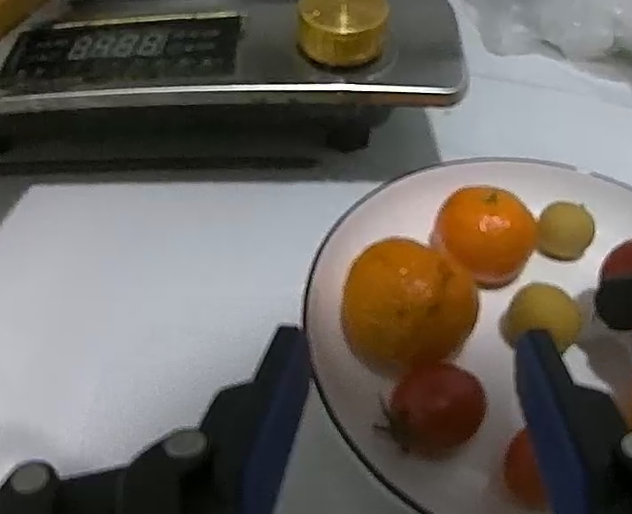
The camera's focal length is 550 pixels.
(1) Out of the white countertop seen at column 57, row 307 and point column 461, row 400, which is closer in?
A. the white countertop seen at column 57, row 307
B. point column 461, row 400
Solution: B
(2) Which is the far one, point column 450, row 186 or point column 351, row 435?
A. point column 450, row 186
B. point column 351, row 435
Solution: A
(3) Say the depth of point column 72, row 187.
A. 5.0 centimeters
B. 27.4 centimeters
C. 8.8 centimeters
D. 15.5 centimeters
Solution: B
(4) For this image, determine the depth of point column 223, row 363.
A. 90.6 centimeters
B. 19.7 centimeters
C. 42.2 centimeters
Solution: B
